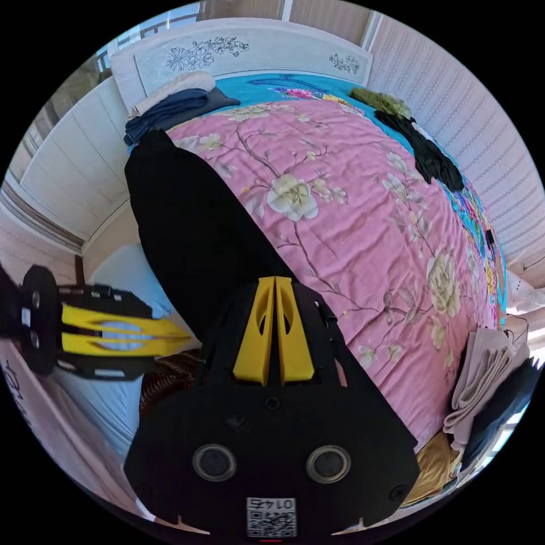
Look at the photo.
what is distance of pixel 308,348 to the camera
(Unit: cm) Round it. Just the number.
7
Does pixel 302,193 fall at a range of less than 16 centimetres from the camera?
No.
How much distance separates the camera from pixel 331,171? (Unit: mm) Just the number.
260
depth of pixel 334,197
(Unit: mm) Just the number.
243
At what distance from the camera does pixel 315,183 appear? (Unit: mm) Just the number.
245
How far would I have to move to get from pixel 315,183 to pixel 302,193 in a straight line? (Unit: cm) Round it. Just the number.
4
